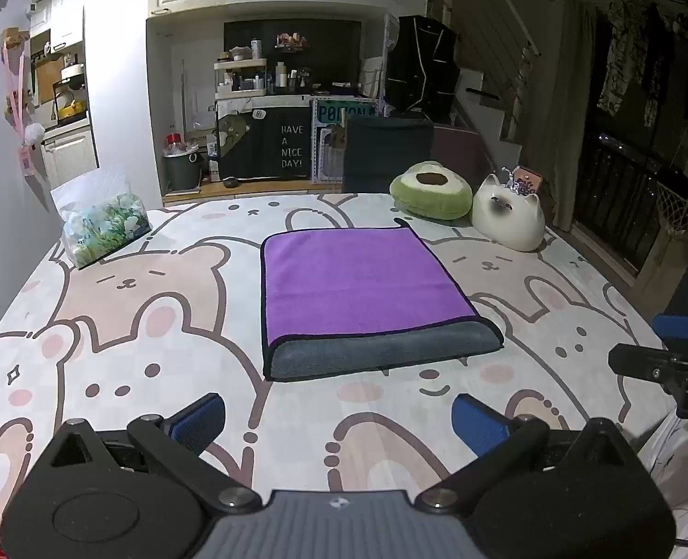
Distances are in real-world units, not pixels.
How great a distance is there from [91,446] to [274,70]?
7.656 feet

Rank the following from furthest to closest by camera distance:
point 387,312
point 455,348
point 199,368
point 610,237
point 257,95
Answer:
point 610,237
point 257,95
point 387,312
point 455,348
point 199,368

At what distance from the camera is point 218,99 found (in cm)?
185.7

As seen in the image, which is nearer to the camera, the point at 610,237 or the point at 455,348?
the point at 455,348

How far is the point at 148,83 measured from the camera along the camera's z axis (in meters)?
1.590

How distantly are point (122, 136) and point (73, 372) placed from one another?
203.8 cm

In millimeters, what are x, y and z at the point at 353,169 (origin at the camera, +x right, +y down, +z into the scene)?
(38, -454, 1364)

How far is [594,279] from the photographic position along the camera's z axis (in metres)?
0.585

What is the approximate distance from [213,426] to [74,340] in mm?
409

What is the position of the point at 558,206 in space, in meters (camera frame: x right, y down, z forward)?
(1.928, -0.711, 2.646)

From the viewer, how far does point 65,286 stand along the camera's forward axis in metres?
0.460

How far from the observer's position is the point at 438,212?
0.674 m

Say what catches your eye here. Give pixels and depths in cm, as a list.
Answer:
- cartoon-bunny bedsheet [155, 312]: 42.7 cm

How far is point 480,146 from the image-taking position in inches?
88.33

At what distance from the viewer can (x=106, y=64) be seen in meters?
1.413

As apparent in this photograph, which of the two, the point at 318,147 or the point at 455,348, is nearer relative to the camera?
the point at 455,348

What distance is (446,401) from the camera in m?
0.342

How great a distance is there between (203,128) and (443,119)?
1.697m
